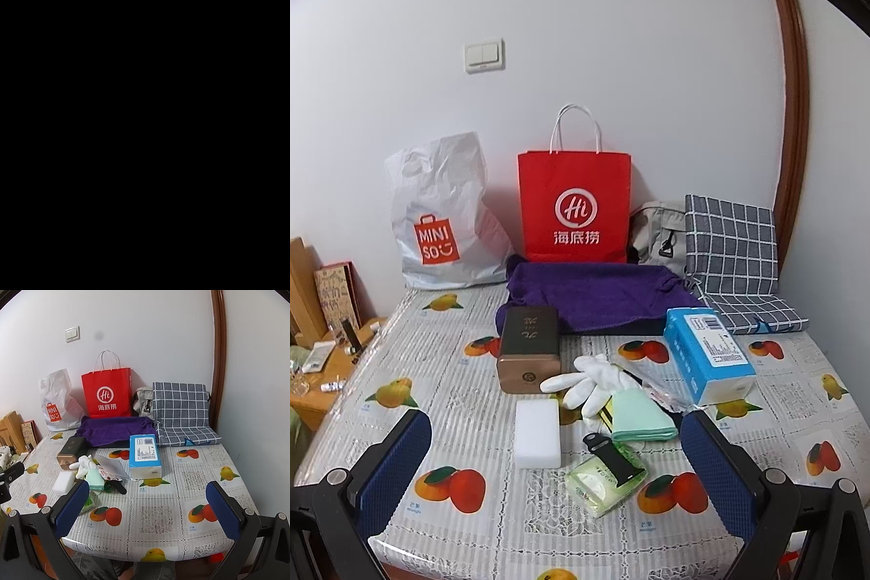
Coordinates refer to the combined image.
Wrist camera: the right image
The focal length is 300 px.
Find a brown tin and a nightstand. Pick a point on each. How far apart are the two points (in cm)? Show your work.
Brown tin: pixel (530, 349), depth ≈ 38.1 cm
Nightstand: pixel (316, 379), depth ≈ 62.5 cm
Offset in the image plane ≈ 64.6 cm
Depth offset = 62.5 − 38.1 = 24.4 cm
Total distance = √(offset in the image plane² + depth offset²) = √(64.6² + 24.4²) = 69.1 cm
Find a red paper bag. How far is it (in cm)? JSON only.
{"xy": [575, 208], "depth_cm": 58.4}
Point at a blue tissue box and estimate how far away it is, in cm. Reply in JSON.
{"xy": [708, 354], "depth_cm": 37.2}
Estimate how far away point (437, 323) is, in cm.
53.0
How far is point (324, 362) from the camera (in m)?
0.67
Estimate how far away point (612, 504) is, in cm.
25.4
